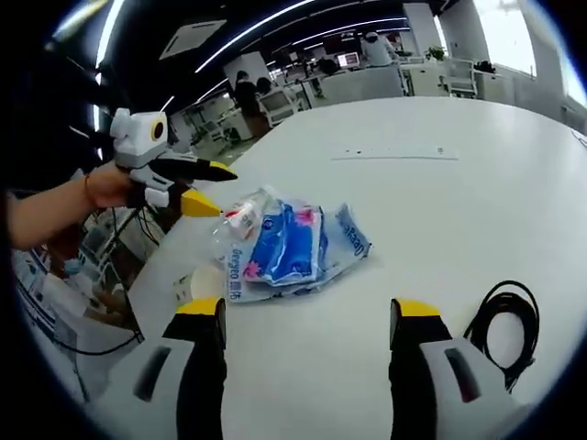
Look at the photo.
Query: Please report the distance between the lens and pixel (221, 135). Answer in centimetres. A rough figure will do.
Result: Roughly 410 cm.
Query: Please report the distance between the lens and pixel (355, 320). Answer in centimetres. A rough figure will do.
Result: Roughly 18 cm.
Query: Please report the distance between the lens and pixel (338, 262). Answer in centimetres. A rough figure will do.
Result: Roughly 23 cm.
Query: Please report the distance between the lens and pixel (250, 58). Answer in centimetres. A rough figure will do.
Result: Roughly 389 cm.
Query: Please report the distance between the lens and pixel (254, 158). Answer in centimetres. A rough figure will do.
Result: Roughly 67 cm.
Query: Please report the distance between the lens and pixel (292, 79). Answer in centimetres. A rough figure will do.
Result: Roughly 283 cm.
